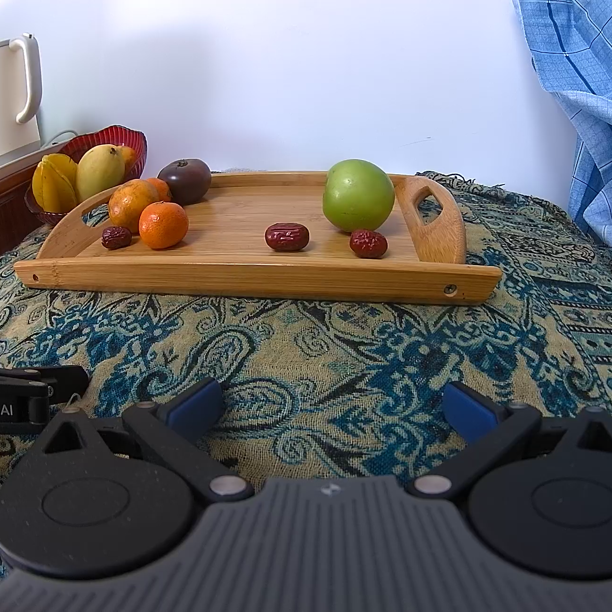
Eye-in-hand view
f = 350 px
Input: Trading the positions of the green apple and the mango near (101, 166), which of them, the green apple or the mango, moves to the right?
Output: the mango
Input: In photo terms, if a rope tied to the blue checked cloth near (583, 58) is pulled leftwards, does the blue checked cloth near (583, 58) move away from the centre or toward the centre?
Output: toward the centre
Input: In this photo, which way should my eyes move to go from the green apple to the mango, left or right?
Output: left
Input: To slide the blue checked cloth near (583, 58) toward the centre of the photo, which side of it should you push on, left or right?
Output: right
